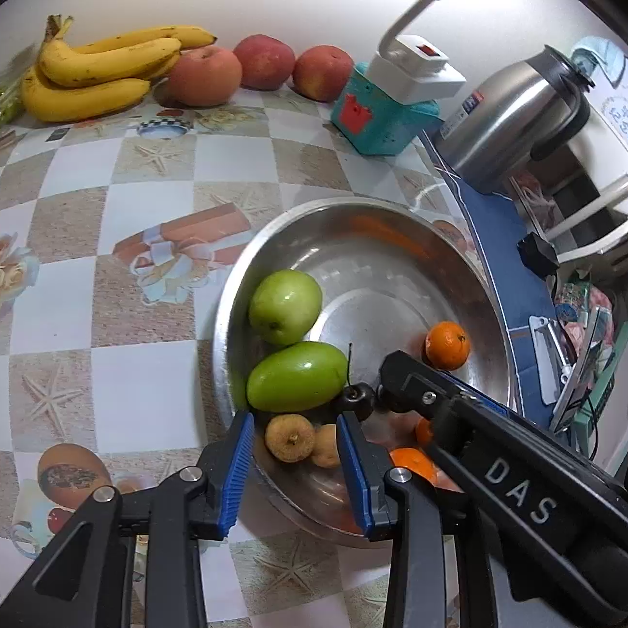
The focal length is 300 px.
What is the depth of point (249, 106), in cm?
23.6
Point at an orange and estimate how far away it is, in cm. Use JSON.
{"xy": [446, 345], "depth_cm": 19.2}
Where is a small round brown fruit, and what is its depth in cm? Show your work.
Location: (288, 433)
Edges: (264, 438), (314, 438)
Size in the image = 314 - 264 = 50 px
Physical size ~ 2.6 cm
Depth = focal length * physical size / size in the image = 300 * 2.6 / 50 = 15.6 cm
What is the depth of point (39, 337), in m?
0.137
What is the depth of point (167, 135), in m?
0.196
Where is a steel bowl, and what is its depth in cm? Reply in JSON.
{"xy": [390, 278], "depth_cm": 22.3}
